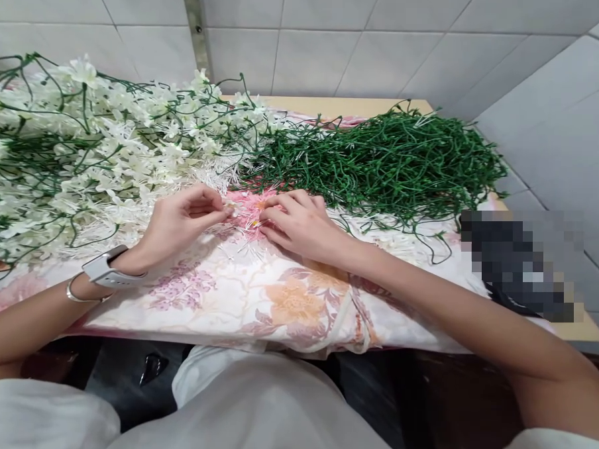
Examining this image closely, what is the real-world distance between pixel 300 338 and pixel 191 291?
13.9 centimetres

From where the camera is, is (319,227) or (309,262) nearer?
(319,227)

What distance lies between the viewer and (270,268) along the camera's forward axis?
0.259 meters

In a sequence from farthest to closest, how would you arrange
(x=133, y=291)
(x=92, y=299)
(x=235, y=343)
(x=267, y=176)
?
(x=235, y=343) → (x=267, y=176) → (x=133, y=291) → (x=92, y=299)

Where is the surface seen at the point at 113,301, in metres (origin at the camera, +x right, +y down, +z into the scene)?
(-0.213, 0.118, 0.196)

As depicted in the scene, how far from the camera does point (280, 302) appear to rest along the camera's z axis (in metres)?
0.241

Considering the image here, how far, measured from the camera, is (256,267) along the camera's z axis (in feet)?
0.840

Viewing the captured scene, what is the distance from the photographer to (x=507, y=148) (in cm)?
60.7

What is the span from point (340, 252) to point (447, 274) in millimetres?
168

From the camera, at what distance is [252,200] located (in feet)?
1.013

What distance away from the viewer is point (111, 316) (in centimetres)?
18.8

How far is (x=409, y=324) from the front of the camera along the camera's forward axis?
0.888 feet

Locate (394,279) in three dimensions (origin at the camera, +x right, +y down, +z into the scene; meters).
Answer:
(0.091, 0.072, 0.238)

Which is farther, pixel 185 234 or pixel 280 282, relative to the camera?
pixel 280 282

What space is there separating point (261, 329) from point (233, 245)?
12.9 cm

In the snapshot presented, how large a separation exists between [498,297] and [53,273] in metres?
0.531

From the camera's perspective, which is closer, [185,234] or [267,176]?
[185,234]

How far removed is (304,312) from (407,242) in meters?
0.176

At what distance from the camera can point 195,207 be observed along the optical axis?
21.6cm

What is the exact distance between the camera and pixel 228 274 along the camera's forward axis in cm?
24.2

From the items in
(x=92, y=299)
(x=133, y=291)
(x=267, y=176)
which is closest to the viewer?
(x=92, y=299)

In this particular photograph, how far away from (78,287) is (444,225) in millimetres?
457

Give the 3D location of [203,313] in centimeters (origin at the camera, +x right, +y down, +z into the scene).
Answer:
(-10.6, 13.3, 21.4)
